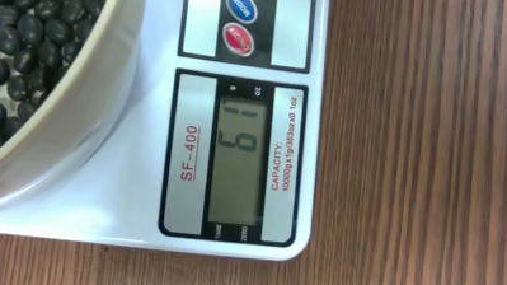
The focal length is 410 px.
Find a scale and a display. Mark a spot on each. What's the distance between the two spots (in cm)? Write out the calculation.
Scale: pixel (195, 181), depth ≈ 16.5 cm
Display: pixel (243, 113), depth ≈ 16.8 cm
Gap across the image ≈ 3.4 cm
Depth gap = 16.8 − 16.5 = 0.3 cm
Straight-line distance = √(gap across the image² + depth gap²) = √(3.4² + 0.3²) = 3.4 cm
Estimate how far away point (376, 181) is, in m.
0.18
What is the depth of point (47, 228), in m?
0.16
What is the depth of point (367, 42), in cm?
18.8
